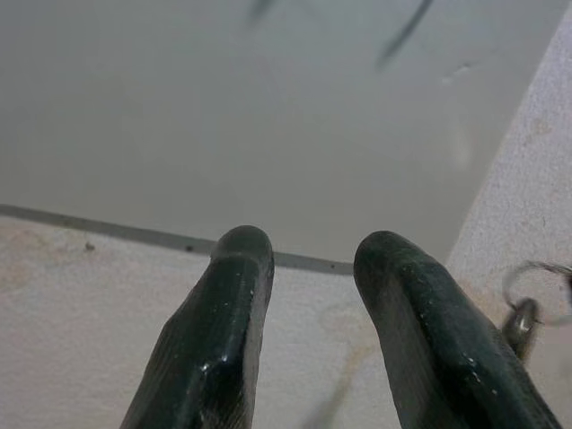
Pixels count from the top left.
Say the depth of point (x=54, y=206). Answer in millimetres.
Roughly 173 millimetres.
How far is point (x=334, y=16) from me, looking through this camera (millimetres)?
Roughly 156 millimetres.
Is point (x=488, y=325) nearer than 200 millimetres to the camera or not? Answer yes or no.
Yes.
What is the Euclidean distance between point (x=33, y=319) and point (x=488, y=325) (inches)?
Roughly 8.6 inches.
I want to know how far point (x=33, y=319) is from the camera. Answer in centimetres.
Roughly 19.7 centimetres.
